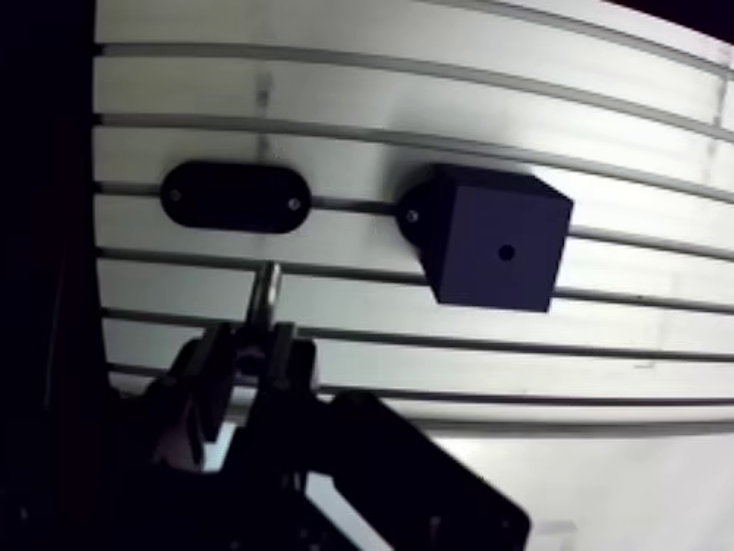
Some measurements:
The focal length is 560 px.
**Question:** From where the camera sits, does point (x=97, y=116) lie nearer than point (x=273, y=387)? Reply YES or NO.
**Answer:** NO

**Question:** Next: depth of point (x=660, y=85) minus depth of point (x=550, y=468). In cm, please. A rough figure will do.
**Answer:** -11

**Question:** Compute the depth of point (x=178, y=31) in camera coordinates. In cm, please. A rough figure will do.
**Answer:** 33

